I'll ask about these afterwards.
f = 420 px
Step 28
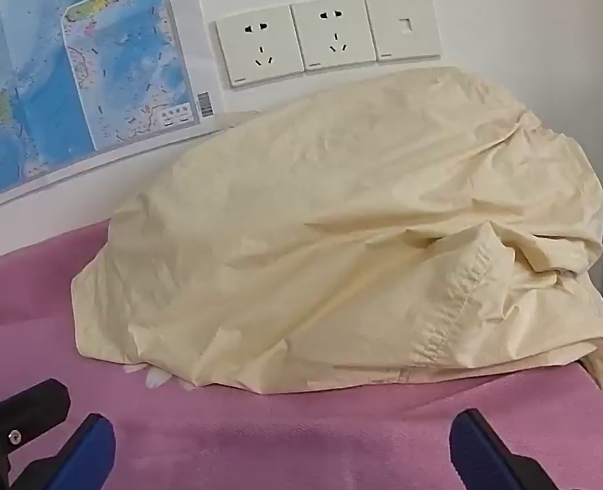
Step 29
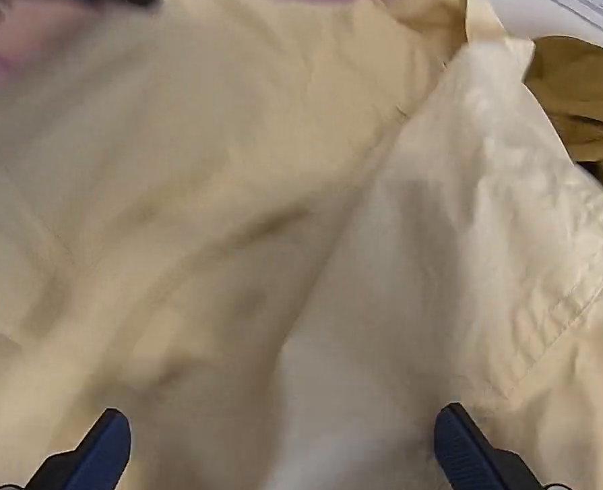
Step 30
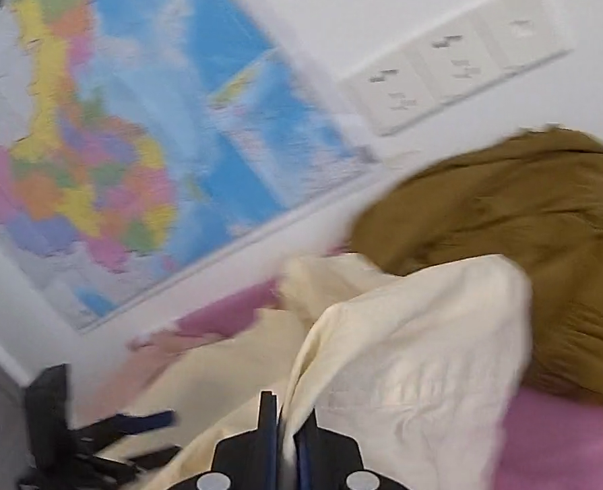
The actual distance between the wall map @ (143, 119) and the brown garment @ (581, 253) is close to fifty-six centimetres.
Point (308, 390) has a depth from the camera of eleven centimetres.
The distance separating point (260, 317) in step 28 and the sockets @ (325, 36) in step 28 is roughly thirty-two centimetres.
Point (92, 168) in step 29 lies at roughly twenty-one centimetres from the camera.
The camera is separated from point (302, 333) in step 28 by twenty-six centimetres.
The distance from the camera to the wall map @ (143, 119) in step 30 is fifty-five centimetres.
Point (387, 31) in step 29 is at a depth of thirty-two centimetres.
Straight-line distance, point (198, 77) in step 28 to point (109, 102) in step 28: eleven centimetres.
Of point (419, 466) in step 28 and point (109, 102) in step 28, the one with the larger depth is point (109, 102) in step 28.
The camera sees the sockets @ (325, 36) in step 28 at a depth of forty-two centimetres.
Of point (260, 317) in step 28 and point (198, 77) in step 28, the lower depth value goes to point (260, 317) in step 28.
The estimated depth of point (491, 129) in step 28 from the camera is thirty-three centimetres.
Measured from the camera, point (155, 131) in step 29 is twenty-three centimetres away.
